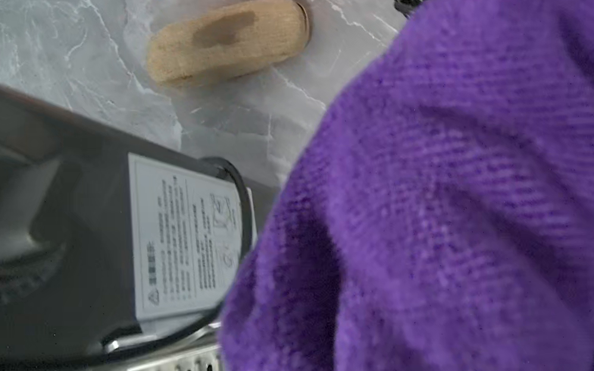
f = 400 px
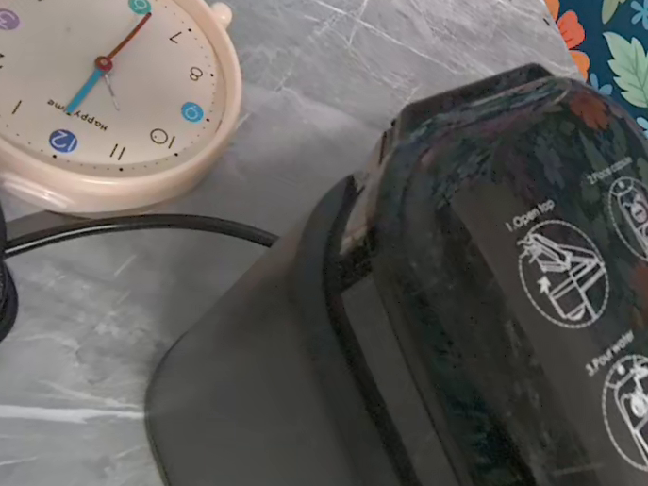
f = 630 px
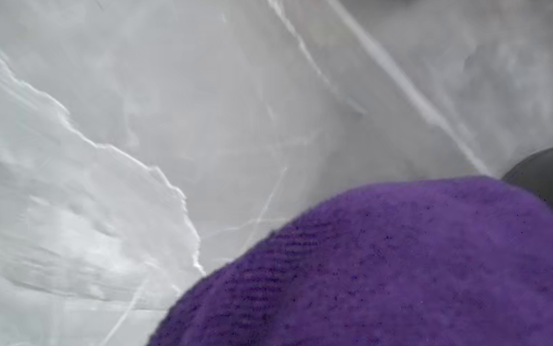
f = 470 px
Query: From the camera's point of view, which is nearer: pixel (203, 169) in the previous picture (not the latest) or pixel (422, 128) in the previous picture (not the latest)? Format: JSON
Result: {"answer": "pixel (422, 128) in the previous picture (not the latest)"}
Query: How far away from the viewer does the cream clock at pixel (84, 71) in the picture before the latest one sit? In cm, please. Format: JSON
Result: {"answer_cm": 34.1}
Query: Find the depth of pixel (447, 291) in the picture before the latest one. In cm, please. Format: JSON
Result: {"answer_cm": 13.9}
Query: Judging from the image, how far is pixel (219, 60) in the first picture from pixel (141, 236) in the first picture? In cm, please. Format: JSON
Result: {"answer_cm": 22.0}
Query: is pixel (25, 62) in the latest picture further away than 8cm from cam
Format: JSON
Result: {"answer": true}
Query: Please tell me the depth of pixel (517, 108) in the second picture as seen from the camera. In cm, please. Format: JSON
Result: {"answer_cm": 15.4}
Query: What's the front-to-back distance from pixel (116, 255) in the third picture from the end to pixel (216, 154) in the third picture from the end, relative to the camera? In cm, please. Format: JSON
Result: {"answer_cm": 21.5}
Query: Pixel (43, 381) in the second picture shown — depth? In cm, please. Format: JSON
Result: {"answer_cm": 32.0}
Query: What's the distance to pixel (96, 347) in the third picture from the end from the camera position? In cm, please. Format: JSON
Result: {"answer_cm": 20.2}
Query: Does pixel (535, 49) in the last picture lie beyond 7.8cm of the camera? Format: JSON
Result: {"answer": true}
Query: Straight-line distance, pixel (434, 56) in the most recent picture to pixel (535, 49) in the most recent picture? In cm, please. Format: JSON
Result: {"answer_cm": 4.1}
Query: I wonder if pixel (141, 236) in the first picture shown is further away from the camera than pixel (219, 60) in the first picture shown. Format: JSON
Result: {"answer": false}
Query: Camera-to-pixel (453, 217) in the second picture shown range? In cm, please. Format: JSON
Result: {"answer_cm": 14.1}
